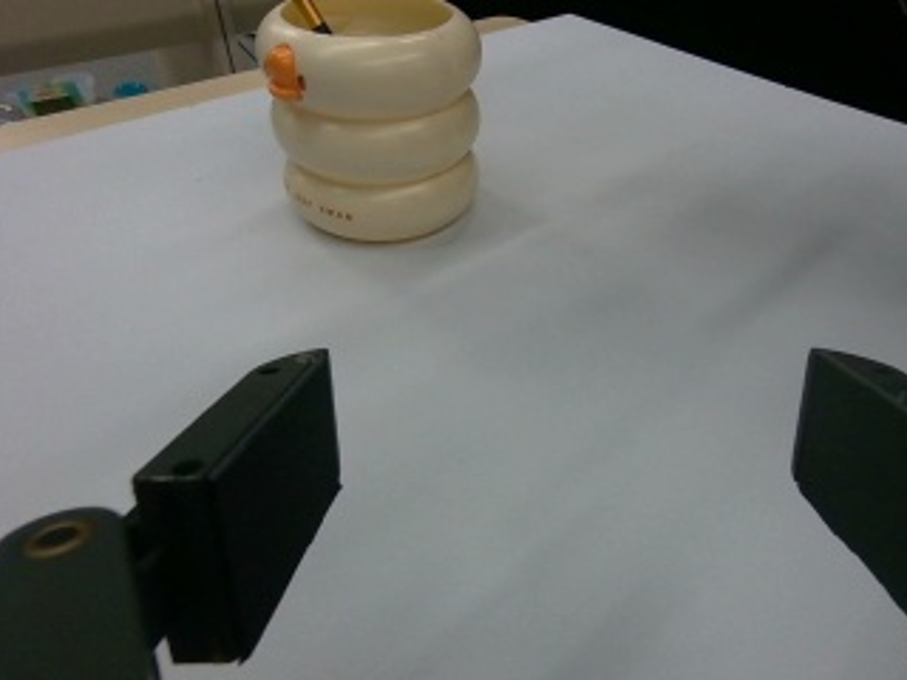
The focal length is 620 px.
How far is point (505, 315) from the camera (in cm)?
28.0
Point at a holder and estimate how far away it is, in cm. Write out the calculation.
Location: (375, 120)
Edge pixels: (273, 121), (477, 121)
Size in the image = 477 - 273 = 204 px
True size ≈ 9.5 cm
Distance = focal length · true size / size in the image = 620 · 9.5 / 204 = 28.9 cm
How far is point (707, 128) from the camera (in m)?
0.45
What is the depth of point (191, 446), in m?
0.07
